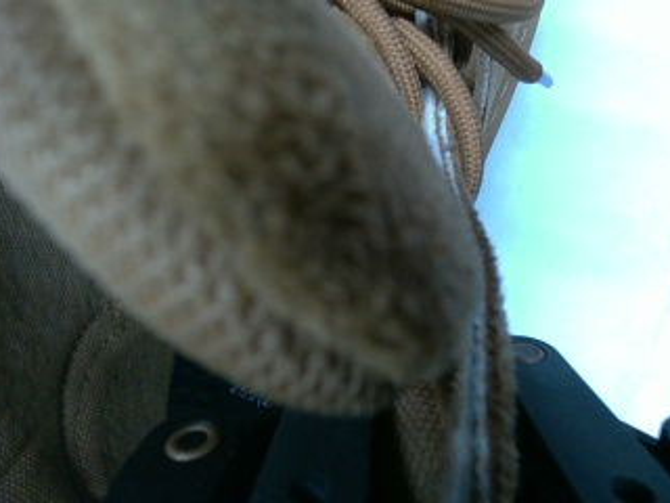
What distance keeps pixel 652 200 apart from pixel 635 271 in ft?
0.092

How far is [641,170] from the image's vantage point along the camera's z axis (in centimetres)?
16.3

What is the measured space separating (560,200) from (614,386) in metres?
0.081

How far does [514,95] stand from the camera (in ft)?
0.551

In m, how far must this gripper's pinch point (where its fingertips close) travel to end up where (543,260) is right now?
0.092

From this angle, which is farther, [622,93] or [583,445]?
[622,93]

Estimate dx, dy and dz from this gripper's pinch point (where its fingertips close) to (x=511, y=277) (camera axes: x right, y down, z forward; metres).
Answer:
(0.055, 0.004, 0.068)

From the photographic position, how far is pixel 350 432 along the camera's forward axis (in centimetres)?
6.1

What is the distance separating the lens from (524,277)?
178 millimetres

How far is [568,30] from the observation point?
0.161m

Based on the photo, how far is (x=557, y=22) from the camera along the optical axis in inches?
6.33

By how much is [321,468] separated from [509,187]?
147 millimetres

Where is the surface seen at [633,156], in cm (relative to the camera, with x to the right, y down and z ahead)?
(11.2, -3.6, 16.3)

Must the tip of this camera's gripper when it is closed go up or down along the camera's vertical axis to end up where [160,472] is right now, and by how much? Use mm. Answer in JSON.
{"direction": "down", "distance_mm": 21}

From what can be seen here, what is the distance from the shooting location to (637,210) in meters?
0.166

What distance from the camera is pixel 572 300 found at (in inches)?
6.92

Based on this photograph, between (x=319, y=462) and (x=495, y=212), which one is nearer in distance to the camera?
(x=319, y=462)

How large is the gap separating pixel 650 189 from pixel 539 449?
150 millimetres

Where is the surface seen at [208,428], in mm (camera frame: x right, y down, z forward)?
(-17, 24, 64)

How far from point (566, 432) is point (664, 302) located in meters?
0.153

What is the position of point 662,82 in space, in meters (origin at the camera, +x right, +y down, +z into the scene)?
(0.120, -0.062, 0.157)

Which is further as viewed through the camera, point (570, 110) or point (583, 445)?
point (570, 110)

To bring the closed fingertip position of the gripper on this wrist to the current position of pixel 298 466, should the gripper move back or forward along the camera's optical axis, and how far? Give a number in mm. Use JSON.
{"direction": "back", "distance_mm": 56}

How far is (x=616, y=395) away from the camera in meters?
0.180

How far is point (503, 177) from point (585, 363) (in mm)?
83
